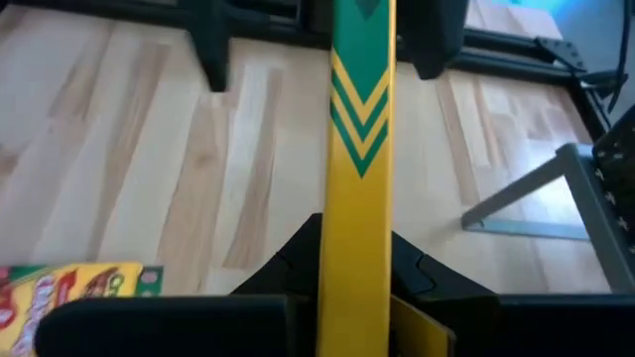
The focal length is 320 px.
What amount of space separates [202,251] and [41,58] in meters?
0.285

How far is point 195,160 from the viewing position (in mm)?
313

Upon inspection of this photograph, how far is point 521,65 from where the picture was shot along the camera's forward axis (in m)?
0.445

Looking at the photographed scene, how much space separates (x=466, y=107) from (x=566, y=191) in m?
0.149

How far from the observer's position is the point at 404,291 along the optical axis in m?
0.063

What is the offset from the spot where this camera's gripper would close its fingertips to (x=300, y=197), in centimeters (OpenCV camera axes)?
(-2.6, 0.0, 20.2)

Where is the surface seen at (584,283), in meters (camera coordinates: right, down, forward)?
(0.266, 0.104, 0.317)

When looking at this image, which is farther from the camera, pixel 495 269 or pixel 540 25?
pixel 540 25

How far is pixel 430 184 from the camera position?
0.344 metres

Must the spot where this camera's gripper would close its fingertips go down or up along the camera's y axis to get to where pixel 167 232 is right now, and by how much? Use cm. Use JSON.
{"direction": "down", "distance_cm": 2.8}

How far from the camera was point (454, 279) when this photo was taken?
64 mm

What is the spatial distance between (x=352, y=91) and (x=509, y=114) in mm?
435

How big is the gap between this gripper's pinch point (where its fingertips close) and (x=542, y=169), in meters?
0.197

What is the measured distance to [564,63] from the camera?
45.6 cm

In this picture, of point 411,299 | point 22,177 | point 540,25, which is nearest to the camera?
point 411,299

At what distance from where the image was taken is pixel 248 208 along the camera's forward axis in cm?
29.8

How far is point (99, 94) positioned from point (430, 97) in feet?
1.236

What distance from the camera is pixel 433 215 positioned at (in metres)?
0.326

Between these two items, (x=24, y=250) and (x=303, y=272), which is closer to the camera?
(x=303, y=272)

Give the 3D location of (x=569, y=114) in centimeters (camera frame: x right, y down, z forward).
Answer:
(34.4, -8.7, 43.6)

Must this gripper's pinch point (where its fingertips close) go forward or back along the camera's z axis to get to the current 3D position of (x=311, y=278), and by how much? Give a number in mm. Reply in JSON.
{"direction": "back", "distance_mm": 44}

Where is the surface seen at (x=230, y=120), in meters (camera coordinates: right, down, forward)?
(-0.091, -0.061, 0.343)

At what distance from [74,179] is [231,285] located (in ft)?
0.558

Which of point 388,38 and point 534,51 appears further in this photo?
point 534,51

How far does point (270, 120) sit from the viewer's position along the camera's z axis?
35.0 centimetres

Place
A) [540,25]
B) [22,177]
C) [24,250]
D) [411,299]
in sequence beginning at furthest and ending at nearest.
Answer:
[540,25] → [22,177] → [24,250] → [411,299]

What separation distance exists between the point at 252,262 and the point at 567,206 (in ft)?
1.141
